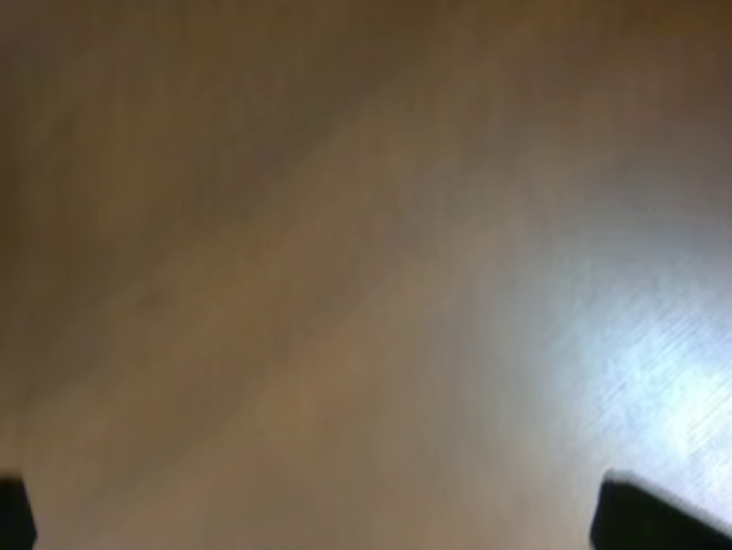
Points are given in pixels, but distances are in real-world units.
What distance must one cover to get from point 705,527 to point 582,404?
0.750 ft

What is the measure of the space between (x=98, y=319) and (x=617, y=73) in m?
0.27

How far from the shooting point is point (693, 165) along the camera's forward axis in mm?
290

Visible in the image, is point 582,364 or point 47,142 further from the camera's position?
point 582,364

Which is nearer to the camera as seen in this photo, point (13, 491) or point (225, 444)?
point (13, 491)

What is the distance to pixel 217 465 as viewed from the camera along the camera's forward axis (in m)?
0.28

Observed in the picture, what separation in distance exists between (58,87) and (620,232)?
0.891 feet

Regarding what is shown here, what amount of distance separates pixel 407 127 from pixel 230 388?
149mm

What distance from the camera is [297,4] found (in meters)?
0.27

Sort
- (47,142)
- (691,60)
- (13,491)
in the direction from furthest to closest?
1. (691,60)
2. (47,142)
3. (13,491)

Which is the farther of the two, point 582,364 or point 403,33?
point 582,364

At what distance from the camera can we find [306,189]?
27.4 centimetres

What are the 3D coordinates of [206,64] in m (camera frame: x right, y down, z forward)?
(-0.073, -0.097, 0.265)

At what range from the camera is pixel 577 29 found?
280 mm

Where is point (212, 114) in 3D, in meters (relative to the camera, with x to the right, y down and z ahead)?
(-0.071, -0.074, 0.267)

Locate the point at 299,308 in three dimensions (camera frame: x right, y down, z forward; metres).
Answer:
(-0.032, 0.016, 0.278)

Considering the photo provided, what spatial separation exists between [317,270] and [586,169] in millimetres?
134

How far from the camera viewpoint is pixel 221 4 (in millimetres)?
264

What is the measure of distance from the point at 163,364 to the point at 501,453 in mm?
171

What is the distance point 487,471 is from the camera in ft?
0.96

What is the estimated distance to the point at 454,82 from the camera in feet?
0.91

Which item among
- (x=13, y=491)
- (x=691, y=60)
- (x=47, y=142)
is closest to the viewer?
(x=13, y=491)

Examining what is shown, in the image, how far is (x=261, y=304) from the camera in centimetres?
27.6
